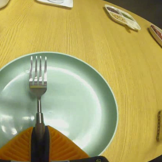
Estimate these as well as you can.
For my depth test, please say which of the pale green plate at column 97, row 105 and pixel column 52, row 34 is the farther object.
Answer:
Pixel column 52, row 34
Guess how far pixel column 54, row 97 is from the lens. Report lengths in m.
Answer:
Approx. 0.183 m
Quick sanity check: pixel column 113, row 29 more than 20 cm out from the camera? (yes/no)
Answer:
Yes
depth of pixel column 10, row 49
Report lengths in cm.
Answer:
Approx. 19.8 cm
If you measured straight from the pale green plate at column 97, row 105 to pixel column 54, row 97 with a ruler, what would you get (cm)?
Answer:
Approx. 7.3 cm
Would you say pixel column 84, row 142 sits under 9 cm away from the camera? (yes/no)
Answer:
No
